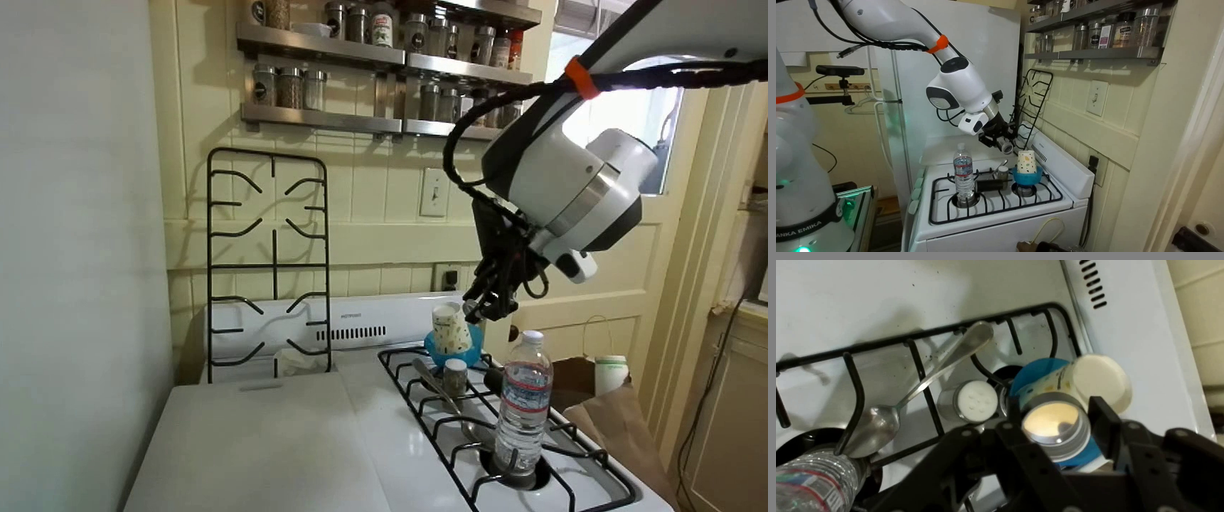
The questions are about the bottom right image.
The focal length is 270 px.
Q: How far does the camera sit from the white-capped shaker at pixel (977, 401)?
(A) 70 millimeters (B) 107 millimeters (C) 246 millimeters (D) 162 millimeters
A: C
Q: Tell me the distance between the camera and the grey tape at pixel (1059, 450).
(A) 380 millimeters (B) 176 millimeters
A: B
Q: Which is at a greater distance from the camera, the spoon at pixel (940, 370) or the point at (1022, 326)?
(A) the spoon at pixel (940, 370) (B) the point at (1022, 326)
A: B
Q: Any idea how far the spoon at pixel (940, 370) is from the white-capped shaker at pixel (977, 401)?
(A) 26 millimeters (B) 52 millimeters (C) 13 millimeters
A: B
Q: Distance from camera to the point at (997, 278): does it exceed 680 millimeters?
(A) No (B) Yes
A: A
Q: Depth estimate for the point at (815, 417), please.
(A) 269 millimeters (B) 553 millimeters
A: A
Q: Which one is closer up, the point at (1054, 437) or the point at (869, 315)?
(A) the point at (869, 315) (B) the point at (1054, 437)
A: B
